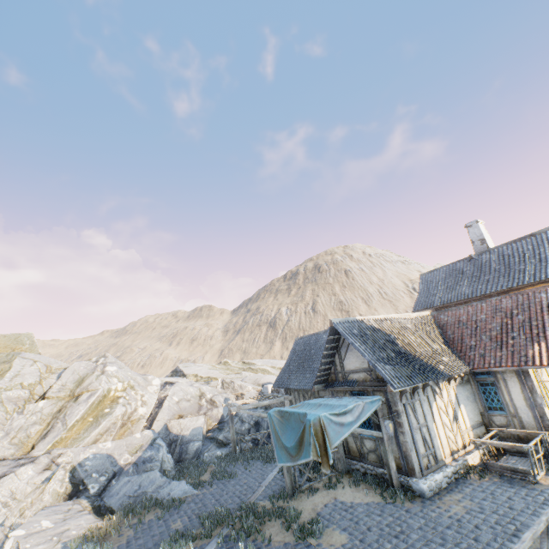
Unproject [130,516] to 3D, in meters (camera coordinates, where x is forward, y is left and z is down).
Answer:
(10.63, 5.57, 9.39)

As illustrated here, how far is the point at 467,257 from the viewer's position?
19641 mm

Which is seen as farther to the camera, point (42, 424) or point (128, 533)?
point (42, 424)

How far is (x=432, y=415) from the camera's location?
10898 millimetres

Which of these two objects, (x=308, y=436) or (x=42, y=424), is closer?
(x=308, y=436)

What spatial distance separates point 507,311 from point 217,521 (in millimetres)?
14816

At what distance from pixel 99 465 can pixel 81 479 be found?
853 millimetres

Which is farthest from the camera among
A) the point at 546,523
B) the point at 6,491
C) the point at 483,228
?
the point at 483,228

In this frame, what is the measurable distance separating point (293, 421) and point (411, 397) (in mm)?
4675

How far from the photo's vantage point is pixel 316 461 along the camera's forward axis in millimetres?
13023

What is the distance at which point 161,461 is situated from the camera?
14602mm

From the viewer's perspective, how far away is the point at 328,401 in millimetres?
11094

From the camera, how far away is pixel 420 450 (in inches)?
394

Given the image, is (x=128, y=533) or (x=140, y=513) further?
(x=140, y=513)

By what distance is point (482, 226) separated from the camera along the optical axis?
19578 mm

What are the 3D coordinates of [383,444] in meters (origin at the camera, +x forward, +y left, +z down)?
(10.15, -4.01, 6.30)

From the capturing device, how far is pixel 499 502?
826 cm

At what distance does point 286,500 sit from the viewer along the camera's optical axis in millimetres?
10172

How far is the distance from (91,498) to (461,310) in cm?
2026

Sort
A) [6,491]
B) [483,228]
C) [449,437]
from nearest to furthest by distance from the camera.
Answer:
[449,437] → [6,491] → [483,228]

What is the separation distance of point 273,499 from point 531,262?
18.1m

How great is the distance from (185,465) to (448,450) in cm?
1346

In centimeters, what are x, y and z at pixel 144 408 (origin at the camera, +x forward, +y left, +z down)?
(1870, 885, 915)
